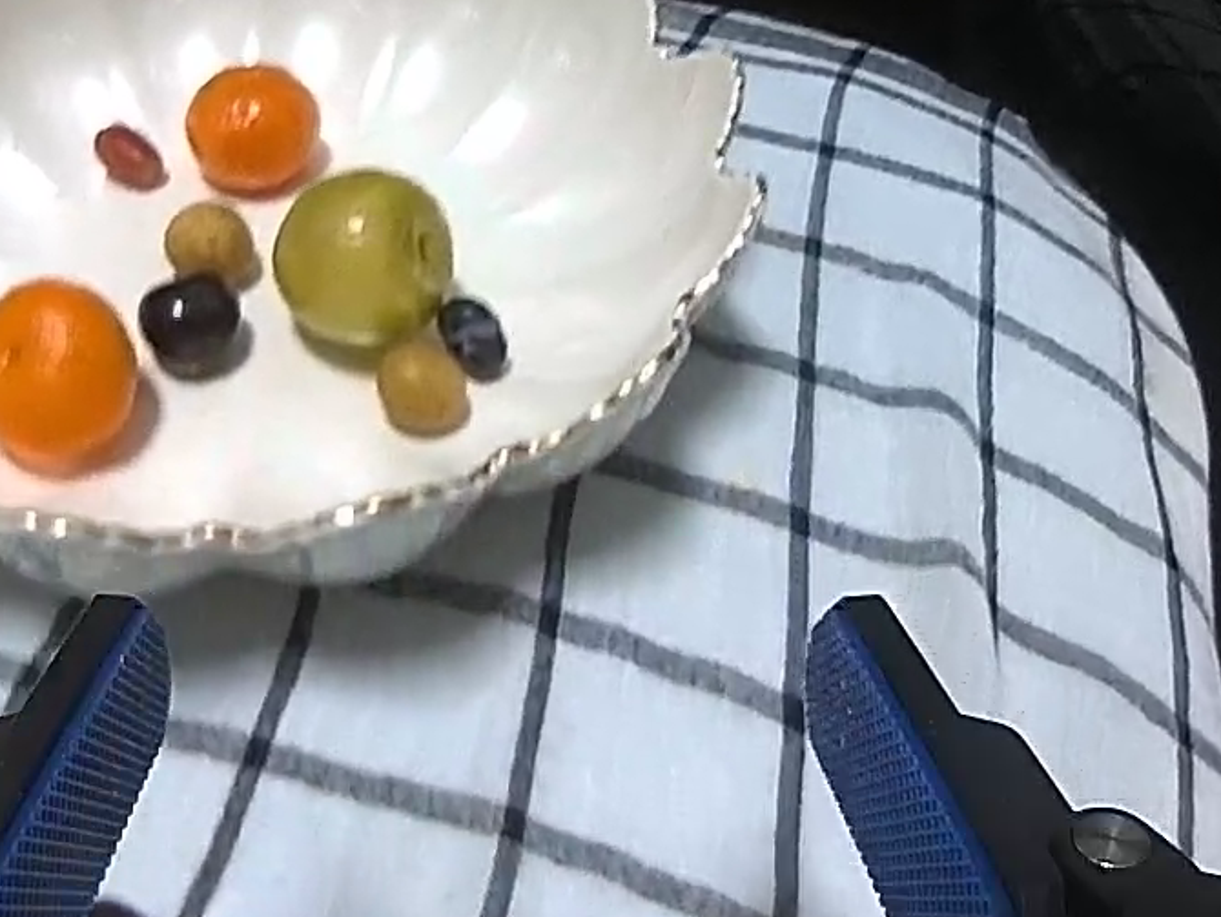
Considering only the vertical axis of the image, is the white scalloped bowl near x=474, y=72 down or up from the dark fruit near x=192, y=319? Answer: up
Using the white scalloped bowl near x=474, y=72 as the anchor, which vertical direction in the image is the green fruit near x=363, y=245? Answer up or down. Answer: down
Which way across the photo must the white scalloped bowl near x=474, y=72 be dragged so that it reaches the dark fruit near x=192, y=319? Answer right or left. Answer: left
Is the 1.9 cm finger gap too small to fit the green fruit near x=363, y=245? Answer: yes
